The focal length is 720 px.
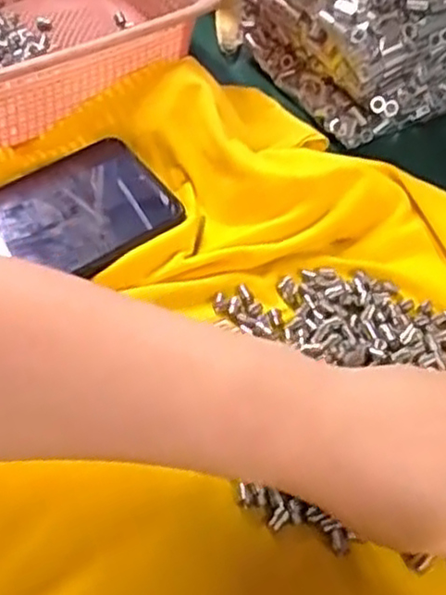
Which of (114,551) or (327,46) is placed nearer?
(114,551)

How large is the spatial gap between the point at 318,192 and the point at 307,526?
0.189 meters

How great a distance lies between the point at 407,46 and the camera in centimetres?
42.4

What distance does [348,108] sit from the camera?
1.579 feet

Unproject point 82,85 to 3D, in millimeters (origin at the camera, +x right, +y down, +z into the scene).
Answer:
(-85, -130, 434)

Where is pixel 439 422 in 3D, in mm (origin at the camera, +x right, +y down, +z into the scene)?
(81, 46, 273)

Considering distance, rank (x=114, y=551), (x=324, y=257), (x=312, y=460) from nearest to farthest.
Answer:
(x=312, y=460) → (x=114, y=551) → (x=324, y=257)

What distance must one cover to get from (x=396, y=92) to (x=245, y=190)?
0.415ft

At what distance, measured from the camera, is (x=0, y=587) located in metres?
0.291

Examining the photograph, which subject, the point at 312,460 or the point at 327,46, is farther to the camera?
the point at 327,46

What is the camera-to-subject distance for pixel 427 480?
26.0 centimetres

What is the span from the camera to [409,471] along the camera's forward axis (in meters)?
0.261

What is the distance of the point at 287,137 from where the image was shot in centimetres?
47.7

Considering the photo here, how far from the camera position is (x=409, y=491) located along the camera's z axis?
0.261 meters

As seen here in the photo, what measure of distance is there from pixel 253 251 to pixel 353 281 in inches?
2.31

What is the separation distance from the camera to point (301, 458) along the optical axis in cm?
25.6

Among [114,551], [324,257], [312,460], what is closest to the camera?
[312,460]

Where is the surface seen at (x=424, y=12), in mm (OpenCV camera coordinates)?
(121, -171, 424)

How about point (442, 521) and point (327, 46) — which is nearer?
point (442, 521)

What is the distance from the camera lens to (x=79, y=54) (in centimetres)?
41.1

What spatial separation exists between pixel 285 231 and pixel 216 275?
5.0 cm

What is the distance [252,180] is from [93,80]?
0.116 metres

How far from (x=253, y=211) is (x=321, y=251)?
47 millimetres
